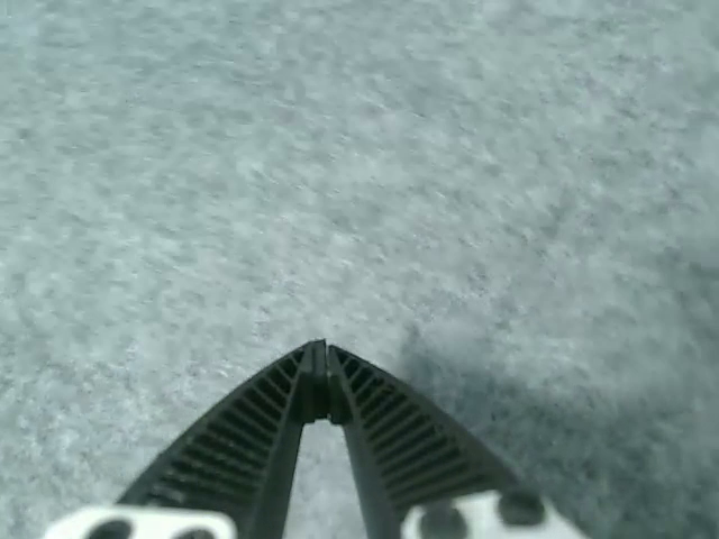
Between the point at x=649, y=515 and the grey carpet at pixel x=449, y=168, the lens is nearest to the point at x=649, y=515.
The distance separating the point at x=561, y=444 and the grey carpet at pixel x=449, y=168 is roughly four inches.
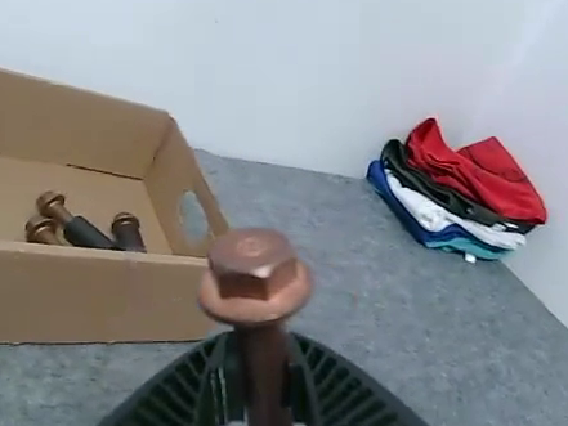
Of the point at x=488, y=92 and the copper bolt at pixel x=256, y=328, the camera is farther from the point at x=488, y=92.
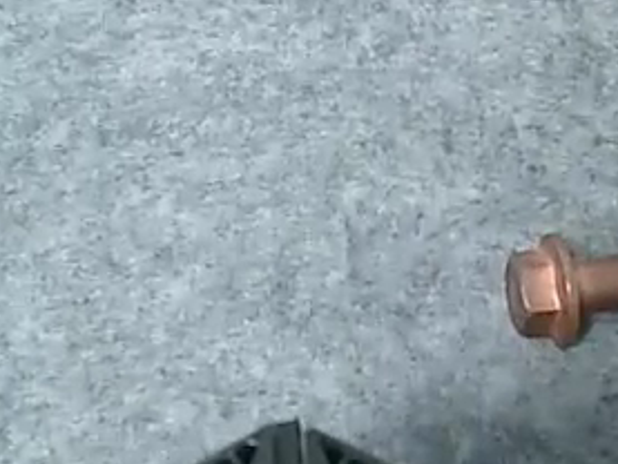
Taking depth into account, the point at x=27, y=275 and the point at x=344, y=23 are three inches apart.
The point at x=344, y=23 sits nine inches from the camera.
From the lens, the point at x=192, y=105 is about nine inches away.
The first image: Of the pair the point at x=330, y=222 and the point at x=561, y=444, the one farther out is the point at x=330, y=222.
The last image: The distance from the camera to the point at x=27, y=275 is eight inches.
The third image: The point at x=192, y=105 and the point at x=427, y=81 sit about two inches from each other.
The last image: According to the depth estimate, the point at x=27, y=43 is nine inches from the camera.
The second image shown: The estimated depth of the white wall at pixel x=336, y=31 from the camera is twenty-three inches.
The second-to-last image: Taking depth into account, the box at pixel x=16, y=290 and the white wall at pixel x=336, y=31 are seventeen inches apart.
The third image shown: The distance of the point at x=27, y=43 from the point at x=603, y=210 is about five inches.
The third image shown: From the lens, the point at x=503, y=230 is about eight inches away.
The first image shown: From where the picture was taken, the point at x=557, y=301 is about six inches away.
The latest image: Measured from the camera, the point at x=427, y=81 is nine inches away.
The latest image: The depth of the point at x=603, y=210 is eight inches.
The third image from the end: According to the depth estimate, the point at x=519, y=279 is six inches from the camera.
